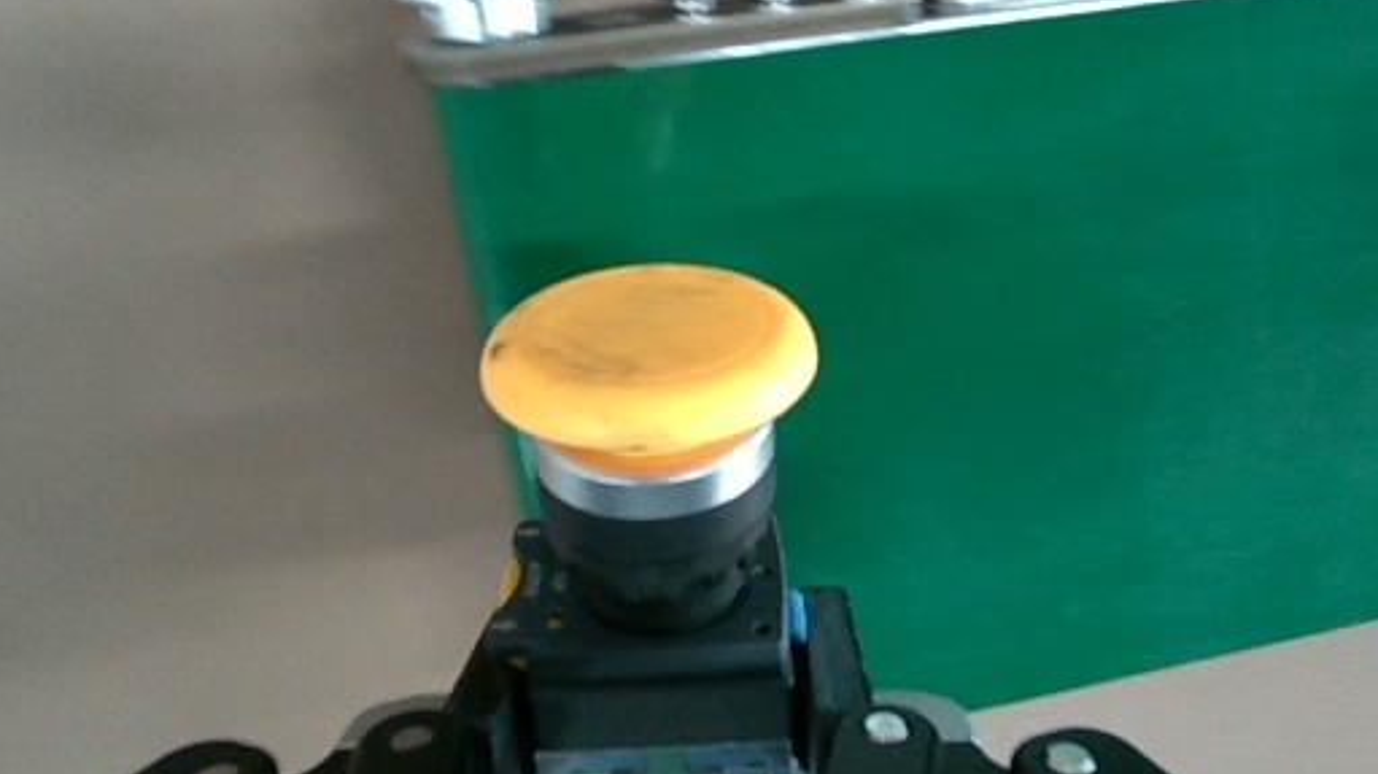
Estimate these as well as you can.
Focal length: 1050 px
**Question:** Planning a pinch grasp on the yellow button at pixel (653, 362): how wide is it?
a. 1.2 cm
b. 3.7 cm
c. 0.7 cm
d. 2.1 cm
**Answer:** b

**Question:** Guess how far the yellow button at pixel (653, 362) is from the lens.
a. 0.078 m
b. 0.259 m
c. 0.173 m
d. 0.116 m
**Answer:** d

